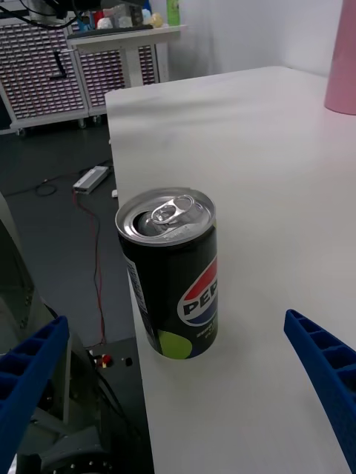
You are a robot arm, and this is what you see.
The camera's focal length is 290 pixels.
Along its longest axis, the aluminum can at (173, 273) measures 0.112 meters.
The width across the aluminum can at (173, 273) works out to 0.049 meters.
